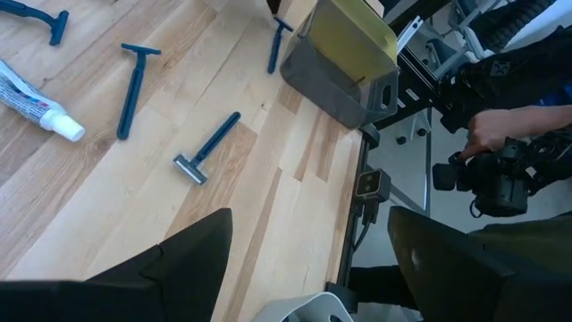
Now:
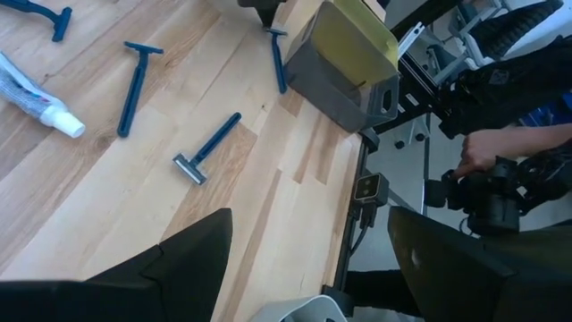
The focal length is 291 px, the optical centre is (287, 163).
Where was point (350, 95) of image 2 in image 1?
[350, 91]
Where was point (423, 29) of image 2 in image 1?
[421, 23]
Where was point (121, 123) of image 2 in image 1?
[120, 126]
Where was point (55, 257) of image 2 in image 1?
[58, 260]
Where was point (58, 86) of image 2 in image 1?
[57, 89]
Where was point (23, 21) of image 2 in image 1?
[21, 25]
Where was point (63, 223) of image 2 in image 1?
[66, 226]
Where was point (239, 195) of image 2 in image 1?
[240, 194]
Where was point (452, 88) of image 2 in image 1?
[453, 82]
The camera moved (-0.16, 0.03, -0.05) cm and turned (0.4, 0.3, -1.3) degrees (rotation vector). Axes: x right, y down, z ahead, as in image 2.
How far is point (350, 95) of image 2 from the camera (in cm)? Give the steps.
Same point in image 1: (350, 91)
Lens distortion: small
Corrected for the turn = (350, 91) rotated by (-0.4, -0.3, 1.3) degrees = (350, 95)
Parallax in x = 350 - 350 = 0 px, too small to triangulate
Depth by eye: about 56.9 cm
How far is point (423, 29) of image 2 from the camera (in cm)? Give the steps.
Same point in image 1: (421, 23)
Lens distortion: small
Corrected for the turn = (421, 23) rotated by (-0.4, -0.3, 1.3) degrees = (422, 29)
Parallax in x = 422 - 423 = -1 px, too small to triangulate
Depth by eye: about 64.3 cm
